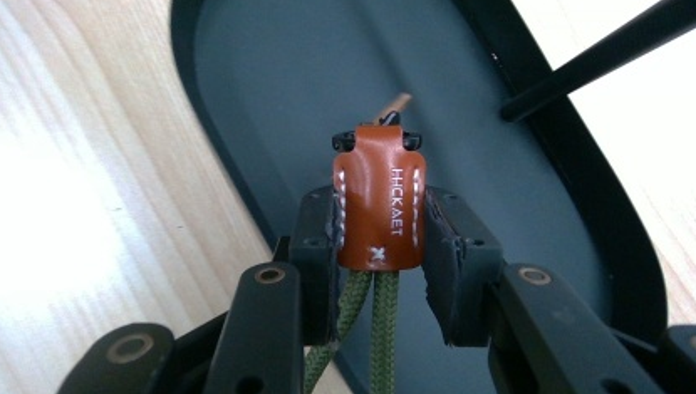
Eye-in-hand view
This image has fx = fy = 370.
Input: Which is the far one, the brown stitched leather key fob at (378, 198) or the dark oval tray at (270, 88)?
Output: the dark oval tray
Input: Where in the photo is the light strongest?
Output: There is a bright, washed-out glare on the left side of the picture.
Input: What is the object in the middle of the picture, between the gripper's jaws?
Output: It is a brown stitched leather fob with green cord attached.
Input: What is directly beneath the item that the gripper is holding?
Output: A dark tray
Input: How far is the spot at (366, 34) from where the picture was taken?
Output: ~0.20 m
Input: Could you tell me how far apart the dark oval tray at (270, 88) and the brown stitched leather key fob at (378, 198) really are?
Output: ~0.12 m
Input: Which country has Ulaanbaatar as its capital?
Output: Ulaanbaatar is the capital of Mongolia.
